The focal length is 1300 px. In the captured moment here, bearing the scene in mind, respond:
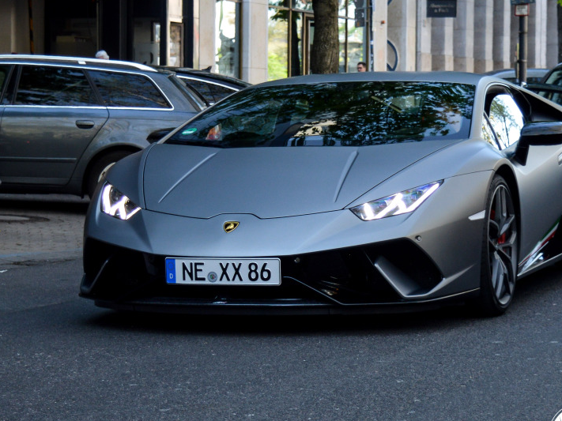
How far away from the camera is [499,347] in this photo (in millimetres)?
5625

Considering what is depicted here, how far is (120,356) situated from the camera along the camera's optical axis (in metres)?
5.48

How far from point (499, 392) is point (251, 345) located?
131cm

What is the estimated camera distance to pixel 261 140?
661 centimetres

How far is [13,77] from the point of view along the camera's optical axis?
12850 mm

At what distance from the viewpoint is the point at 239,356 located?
546 cm

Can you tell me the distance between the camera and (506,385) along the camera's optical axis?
193 inches

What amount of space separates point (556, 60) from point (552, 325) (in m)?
49.4

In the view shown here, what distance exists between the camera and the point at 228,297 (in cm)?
581

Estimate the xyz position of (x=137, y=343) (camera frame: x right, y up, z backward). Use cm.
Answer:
(-64, -59, -576)

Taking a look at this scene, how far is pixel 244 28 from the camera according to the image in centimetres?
2840

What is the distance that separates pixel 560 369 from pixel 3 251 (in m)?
5.73

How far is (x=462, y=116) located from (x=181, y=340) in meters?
1.94

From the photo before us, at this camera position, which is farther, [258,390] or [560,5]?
[560,5]

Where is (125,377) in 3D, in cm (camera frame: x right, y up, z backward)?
(-61, -65, -506)

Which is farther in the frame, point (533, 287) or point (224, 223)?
point (533, 287)

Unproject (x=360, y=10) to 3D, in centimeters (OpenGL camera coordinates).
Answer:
(172, 430, -2785)

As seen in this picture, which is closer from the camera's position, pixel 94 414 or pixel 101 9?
pixel 94 414

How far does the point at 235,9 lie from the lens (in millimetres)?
28130

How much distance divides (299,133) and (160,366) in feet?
5.87

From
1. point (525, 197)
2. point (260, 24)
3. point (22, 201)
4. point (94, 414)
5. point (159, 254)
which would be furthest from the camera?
point (260, 24)

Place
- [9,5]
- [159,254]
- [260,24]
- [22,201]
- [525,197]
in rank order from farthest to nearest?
[260,24]
[9,5]
[22,201]
[525,197]
[159,254]

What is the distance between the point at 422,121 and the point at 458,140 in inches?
11.4
